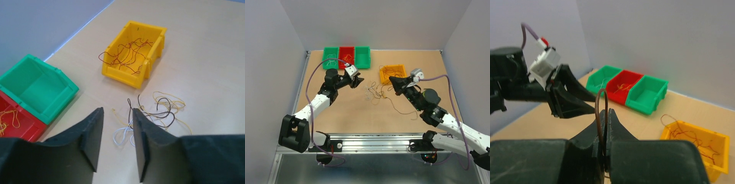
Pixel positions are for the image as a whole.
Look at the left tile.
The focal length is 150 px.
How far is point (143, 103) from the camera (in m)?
0.385
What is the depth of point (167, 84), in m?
0.406
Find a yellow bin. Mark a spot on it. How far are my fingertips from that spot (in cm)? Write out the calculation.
Where the fingertips would meet: at (117, 110), depth ≈ 14.9 cm
Yellow bin: at (122, 74), depth ≈ 39.2 cm
Ahead = object depth - fingertip depth = 39.2 - 14.9 = 24.3 cm
Right of the fingertips ≈ 0.3 cm
Down from the fingertips ≈ -6.6 cm
Total distance = √(ahead² + right² + down²) = √(24.3² + 0.3² + (-6.6)²) = 25.2 cm
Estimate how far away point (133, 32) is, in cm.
46.0
